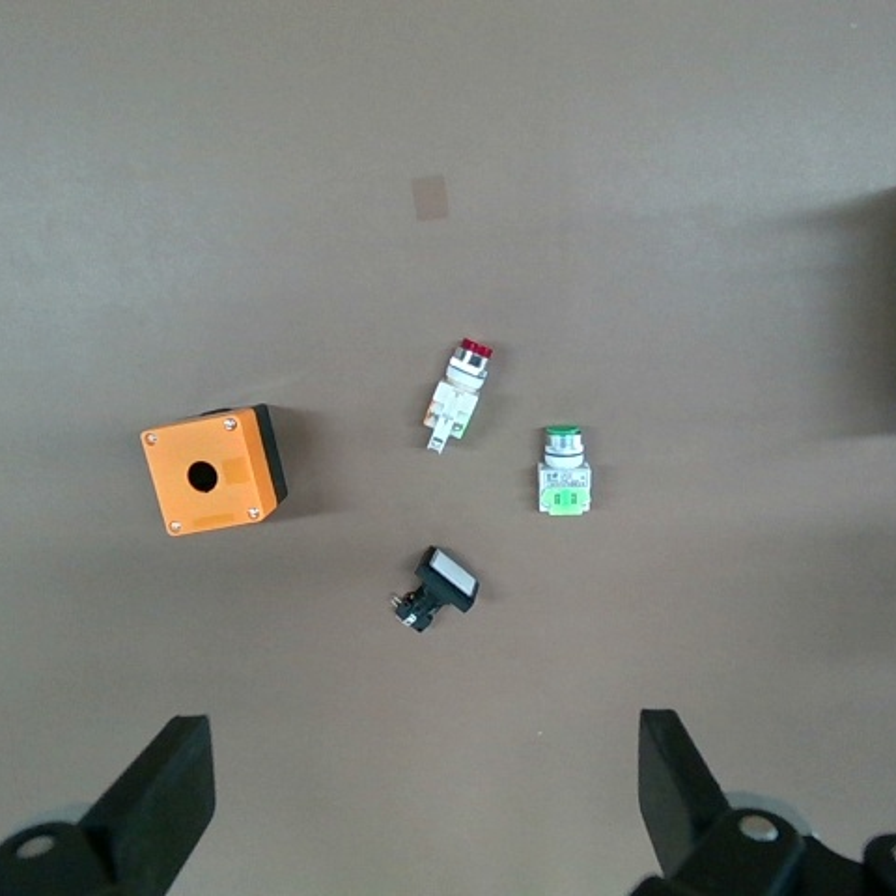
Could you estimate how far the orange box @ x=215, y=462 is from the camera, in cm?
About 49.9 centimetres.
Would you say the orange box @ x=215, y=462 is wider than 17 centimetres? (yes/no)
No.
